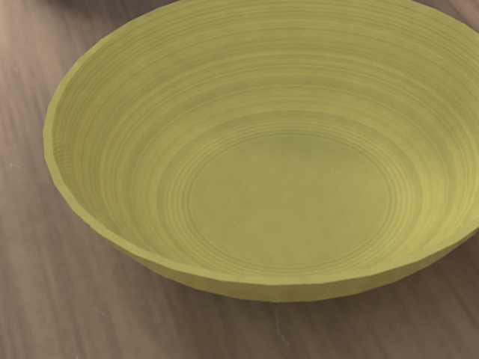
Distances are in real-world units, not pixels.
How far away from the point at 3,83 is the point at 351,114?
158 mm

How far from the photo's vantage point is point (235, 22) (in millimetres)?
455

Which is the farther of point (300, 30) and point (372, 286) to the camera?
point (300, 30)

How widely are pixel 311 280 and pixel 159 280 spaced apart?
8.4 centimetres

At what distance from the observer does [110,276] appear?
0.40 meters

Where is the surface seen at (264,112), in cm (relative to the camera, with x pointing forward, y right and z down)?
(45.3, 1.0, -2.8)

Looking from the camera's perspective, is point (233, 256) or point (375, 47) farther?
point (375, 47)

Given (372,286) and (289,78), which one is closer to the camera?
(372,286)

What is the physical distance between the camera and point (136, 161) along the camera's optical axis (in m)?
0.42

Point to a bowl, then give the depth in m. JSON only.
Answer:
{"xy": [275, 143], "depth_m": 0.443}

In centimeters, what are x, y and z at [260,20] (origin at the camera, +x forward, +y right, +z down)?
(45.6, 0.9, -6.6)

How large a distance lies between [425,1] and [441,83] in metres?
0.11

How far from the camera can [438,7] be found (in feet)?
1.71

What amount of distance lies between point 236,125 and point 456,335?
13.3 centimetres

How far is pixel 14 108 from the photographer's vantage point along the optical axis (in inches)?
18.72

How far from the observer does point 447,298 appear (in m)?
0.38

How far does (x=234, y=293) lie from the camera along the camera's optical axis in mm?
340

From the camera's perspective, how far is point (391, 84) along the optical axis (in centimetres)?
44.3
